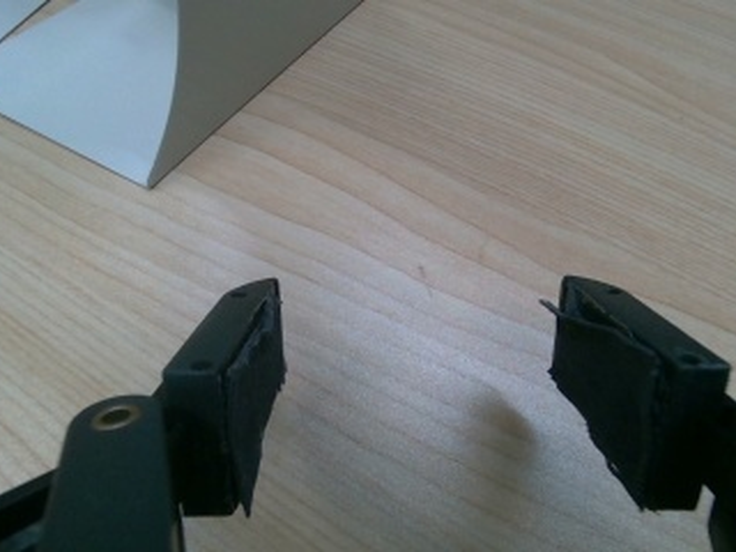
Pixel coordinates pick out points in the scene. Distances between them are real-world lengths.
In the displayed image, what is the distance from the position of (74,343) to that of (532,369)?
0.11m

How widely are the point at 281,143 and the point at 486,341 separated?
8.8 centimetres

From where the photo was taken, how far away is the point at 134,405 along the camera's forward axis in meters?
0.06

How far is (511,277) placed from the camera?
0.14m

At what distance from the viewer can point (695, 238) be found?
15.0 cm

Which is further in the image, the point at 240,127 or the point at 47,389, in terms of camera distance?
the point at 240,127

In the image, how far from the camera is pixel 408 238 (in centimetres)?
14.2

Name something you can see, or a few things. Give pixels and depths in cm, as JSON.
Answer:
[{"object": "rack", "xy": [125, 79], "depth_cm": 16.8}]

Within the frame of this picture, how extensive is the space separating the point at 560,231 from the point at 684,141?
0.07m

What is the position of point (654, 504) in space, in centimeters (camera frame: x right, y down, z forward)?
(4.1, 3.3, 7.0)

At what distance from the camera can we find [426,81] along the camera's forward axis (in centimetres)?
18.1

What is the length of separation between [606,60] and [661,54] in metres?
0.03

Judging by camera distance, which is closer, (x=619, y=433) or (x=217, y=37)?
(x=619, y=433)

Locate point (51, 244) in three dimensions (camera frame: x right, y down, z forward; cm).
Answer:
(-8.3, -0.8, 13.3)

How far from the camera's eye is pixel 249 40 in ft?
0.51

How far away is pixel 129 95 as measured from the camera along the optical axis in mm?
164

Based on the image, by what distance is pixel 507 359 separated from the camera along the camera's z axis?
0.407 feet

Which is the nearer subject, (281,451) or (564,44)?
(281,451)
